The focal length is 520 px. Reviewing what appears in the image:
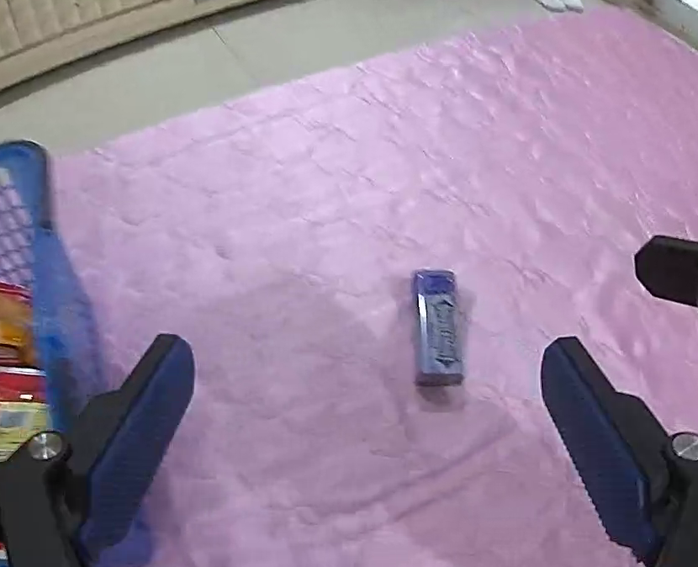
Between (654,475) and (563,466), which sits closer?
(654,475)

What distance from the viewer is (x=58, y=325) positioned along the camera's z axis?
18.8 centimetres

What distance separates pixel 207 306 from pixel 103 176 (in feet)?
0.59

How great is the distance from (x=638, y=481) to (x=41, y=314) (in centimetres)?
21.1

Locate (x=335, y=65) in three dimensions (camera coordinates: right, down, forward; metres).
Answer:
(-0.038, -0.560, 1.247)

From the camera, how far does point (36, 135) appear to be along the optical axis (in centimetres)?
110.4

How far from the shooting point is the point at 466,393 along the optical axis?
11.80 inches

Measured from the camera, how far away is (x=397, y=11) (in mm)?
1423

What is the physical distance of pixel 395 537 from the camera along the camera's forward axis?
0.823ft

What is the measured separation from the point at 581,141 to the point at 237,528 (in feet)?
1.37

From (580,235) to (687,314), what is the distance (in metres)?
0.10

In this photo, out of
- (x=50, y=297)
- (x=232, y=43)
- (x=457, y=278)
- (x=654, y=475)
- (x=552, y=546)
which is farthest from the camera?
(x=232, y=43)

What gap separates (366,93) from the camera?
474mm

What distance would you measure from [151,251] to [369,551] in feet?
0.84

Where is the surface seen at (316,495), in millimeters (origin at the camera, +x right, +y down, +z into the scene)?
(-18, 116, 265)

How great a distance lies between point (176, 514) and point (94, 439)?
211 mm

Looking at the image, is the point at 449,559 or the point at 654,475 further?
the point at 449,559

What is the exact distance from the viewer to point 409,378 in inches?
12.10

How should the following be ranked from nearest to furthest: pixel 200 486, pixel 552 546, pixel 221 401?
pixel 552 546
pixel 200 486
pixel 221 401

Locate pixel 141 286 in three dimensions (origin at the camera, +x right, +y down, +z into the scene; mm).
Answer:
(-147, 6, 349)

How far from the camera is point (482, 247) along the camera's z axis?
36.4 centimetres

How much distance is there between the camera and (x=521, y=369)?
307 mm

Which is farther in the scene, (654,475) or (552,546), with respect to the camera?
(552,546)
